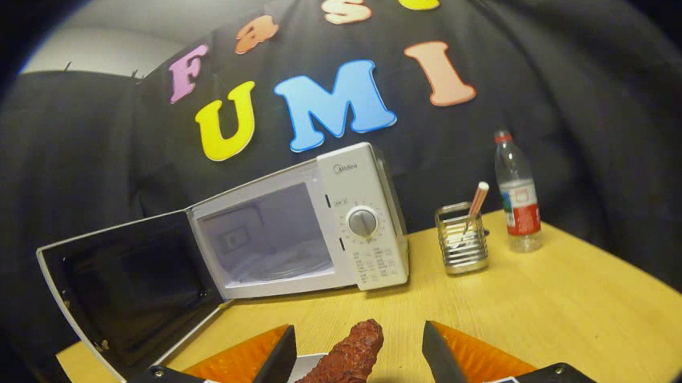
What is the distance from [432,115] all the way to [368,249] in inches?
22.58

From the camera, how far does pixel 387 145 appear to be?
0.761 m

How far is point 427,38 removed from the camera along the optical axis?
748 mm

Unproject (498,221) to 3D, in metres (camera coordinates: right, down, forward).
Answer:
(0.367, 0.069, 0.532)

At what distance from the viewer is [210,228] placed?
480 millimetres

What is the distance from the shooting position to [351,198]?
354 mm

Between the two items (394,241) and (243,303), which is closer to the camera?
(394,241)

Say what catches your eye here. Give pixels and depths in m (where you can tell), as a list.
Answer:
- white box-shaped microwave (305,226): 0.423 m
- water bottle (518,194)
- wooden desk (561,310): 0.165 m
- metal holder (461,239): 0.347 m

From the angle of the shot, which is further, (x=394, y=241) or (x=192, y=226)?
(x=192, y=226)

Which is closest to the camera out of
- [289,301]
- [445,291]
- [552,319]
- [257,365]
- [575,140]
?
[257,365]

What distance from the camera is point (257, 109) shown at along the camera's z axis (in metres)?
0.874

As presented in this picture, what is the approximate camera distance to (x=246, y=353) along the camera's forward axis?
9.3cm

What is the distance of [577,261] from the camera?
23.3 centimetres

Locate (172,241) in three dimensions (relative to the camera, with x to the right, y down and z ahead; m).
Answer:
(-0.347, 0.104, 0.448)

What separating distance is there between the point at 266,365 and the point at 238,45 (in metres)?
1.285

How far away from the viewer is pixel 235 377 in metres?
0.071

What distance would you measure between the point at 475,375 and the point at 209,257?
20.82 inches

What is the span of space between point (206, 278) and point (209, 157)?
608mm
